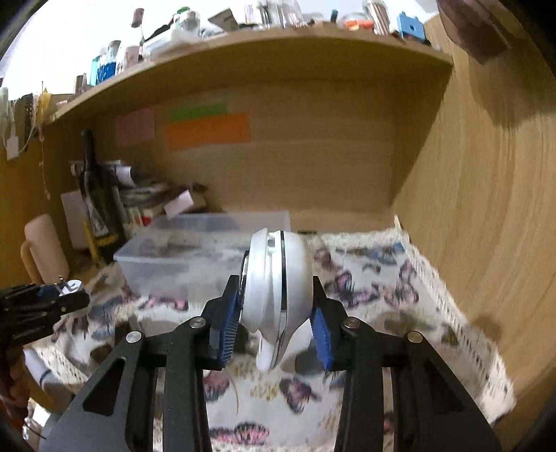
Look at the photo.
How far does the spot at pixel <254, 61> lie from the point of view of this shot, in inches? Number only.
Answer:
9
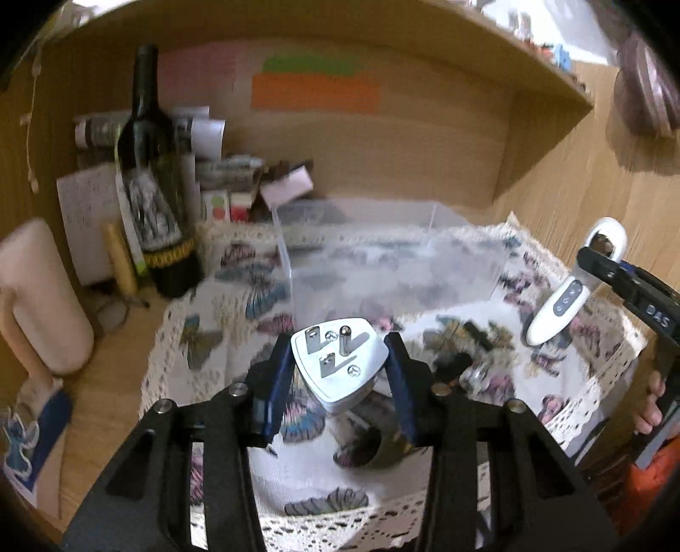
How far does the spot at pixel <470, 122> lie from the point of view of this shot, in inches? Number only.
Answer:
16
